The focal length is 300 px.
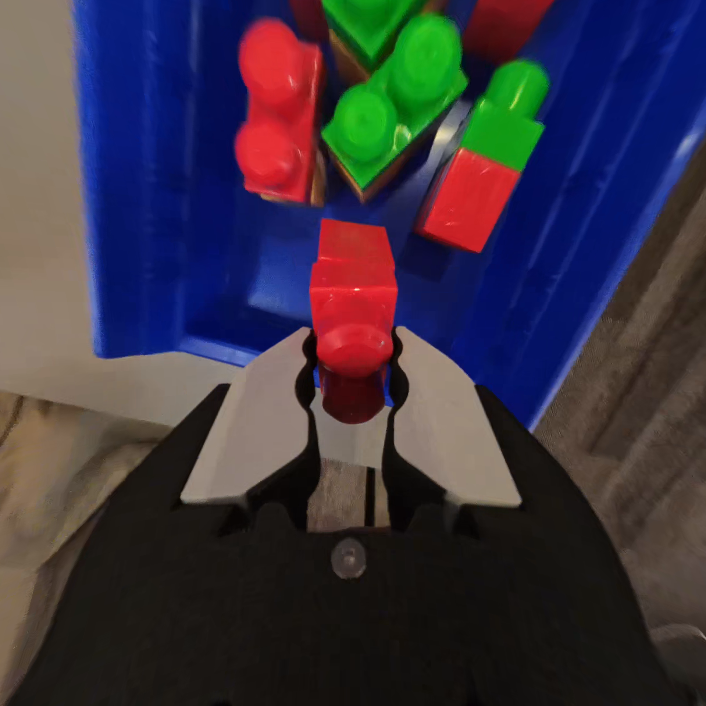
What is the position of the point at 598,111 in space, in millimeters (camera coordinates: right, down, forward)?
(116, -114, 140)

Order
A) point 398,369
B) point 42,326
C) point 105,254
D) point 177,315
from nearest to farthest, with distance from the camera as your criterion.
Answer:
1. point 398,369
2. point 105,254
3. point 177,315
4. point 42,326

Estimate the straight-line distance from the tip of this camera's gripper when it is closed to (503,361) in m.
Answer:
0.095

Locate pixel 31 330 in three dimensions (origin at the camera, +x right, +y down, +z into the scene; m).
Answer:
(-0.280, -0.020, 0.258)

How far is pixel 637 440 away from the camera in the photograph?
3.461ft

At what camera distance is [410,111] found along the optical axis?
0.133 metres

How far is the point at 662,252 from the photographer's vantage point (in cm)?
84.0

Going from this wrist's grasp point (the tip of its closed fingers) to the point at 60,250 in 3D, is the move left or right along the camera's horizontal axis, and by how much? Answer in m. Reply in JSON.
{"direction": "left", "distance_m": 0.229}

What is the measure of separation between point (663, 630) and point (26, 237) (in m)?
2.491

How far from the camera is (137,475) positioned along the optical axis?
0.216 feet

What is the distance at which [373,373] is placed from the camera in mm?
110

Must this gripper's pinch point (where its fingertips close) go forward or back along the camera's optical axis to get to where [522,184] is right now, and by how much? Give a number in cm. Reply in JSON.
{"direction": "forward", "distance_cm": 4.4}

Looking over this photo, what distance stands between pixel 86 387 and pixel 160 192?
22.6 centimetres

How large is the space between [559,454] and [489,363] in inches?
47.25

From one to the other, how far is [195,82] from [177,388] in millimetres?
221

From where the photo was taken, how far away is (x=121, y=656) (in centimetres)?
3.9

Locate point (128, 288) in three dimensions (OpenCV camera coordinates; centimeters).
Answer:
(-11.1, -3.2, 14.6)

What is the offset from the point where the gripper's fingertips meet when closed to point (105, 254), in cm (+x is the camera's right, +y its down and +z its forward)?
(-10.9, -3.4, -1.3)

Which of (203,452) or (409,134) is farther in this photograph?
(409,134)

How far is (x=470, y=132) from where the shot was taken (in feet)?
0.441

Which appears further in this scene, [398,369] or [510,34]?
[510,34]

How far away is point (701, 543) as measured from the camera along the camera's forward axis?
119.4 centimetres

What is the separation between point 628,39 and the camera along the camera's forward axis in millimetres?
131

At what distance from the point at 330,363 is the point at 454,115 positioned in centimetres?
18.4

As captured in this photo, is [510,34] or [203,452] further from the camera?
[510,34]

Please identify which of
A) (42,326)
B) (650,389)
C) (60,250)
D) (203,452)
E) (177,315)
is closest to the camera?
(203,452)

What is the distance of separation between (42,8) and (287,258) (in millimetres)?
203
